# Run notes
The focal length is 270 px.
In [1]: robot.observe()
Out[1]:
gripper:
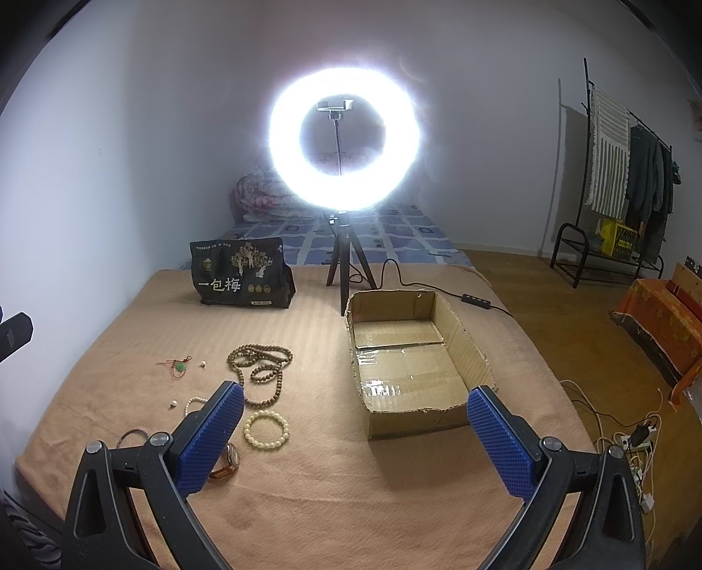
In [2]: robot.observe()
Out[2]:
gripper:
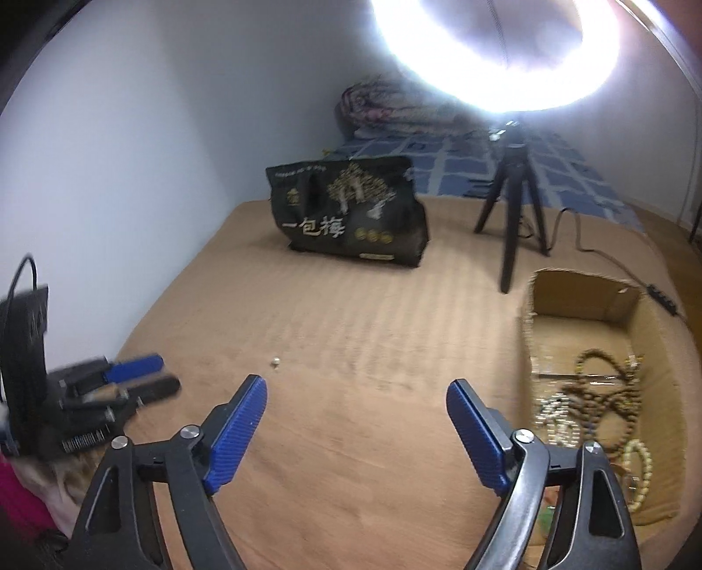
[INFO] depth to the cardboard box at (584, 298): 0.215 meters
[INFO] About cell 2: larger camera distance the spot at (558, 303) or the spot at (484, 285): the spot at (484, 285)
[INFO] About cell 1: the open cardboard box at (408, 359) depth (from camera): 0.416 meters
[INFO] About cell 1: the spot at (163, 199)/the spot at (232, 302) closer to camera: the spot at (232, 302)
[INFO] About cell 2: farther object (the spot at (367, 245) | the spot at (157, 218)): the spot at (157, 218)
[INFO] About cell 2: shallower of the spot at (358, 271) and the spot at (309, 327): the spot at (309, 327)
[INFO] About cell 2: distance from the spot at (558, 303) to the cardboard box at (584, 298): 0.033 meters
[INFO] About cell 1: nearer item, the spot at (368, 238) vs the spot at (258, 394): the spot at (258, 394)
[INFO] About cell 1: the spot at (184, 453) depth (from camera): 0.059 meters
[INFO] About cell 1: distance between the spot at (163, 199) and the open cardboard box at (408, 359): 0.877 meters
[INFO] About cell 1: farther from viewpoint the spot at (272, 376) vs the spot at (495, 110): the spot at (495, 110)
